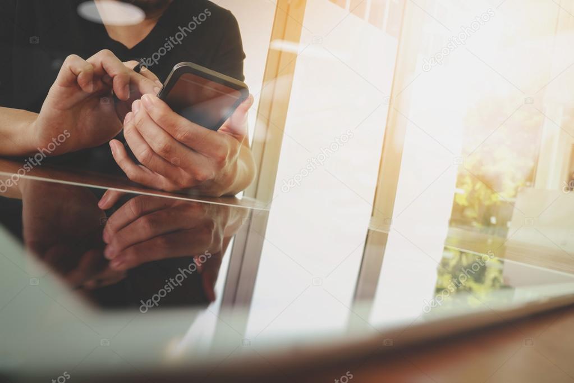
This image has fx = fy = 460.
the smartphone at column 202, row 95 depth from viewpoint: 17 inches.
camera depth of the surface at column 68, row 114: 20 inches.
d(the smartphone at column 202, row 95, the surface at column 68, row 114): 7 inches.
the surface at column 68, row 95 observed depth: 19 inches.
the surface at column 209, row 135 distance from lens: 19 inches.
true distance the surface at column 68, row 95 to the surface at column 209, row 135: 6 inches.
